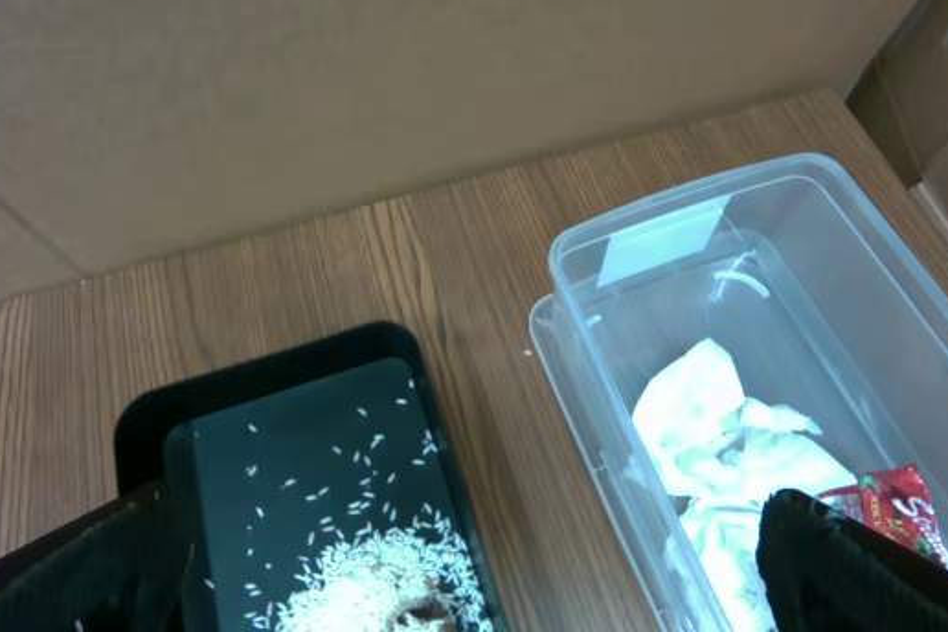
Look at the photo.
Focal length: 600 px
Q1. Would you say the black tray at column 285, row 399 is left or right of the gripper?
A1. left

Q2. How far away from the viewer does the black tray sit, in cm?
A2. 40.0 cm

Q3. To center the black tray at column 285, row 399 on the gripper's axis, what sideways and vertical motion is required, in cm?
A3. 13.0 cm to the left and 16.2 cm down

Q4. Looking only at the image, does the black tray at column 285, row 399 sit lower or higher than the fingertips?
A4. higher

